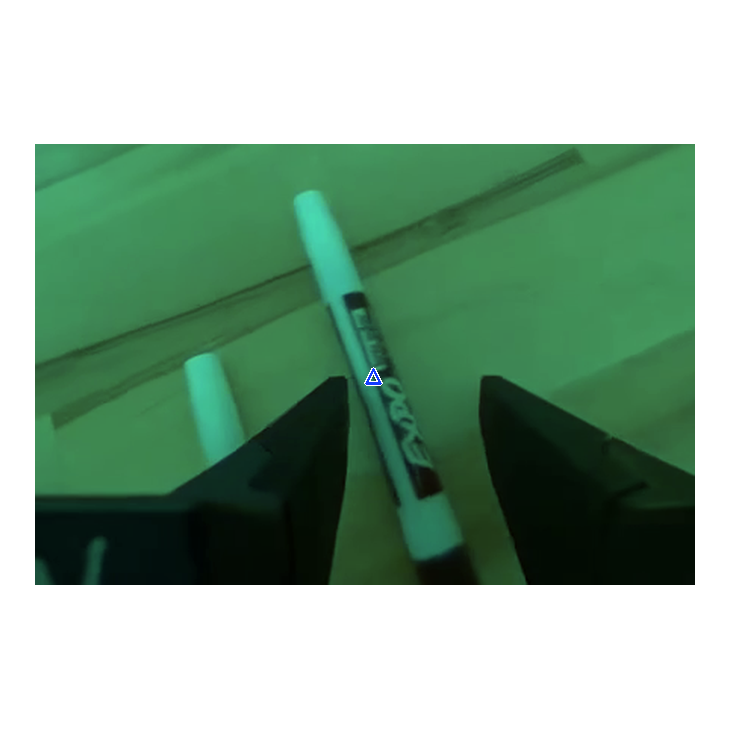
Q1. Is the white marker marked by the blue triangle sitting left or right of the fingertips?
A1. left

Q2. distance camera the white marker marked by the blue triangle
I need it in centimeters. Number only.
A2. 11.3

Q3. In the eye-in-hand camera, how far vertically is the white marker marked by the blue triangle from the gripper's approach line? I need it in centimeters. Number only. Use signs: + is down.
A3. -0.4

